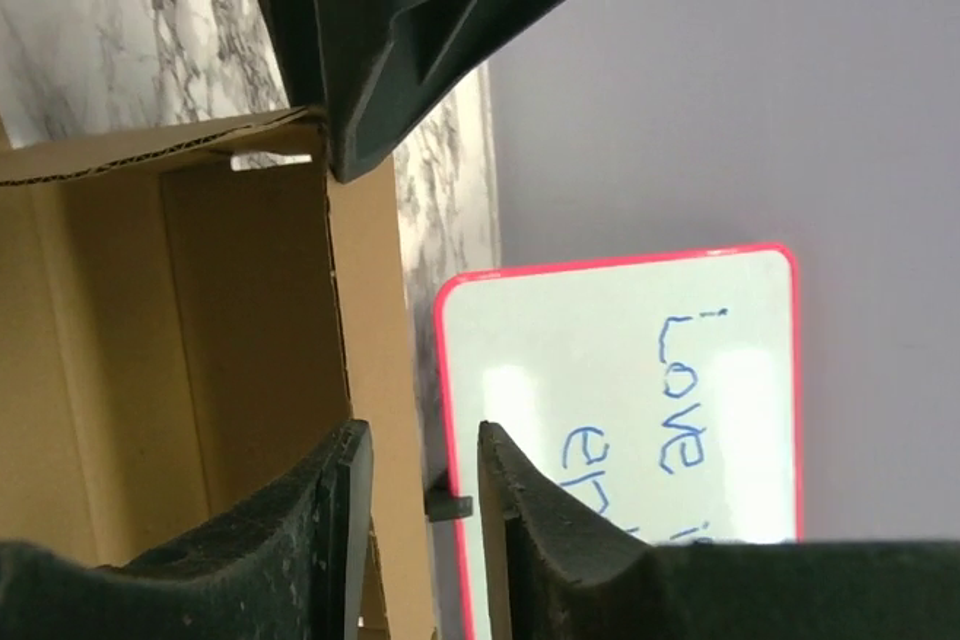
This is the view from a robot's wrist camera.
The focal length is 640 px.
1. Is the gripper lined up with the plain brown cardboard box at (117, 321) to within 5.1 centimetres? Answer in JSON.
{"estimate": false}
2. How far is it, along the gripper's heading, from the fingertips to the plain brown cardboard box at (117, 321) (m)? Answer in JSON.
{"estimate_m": 0.064}
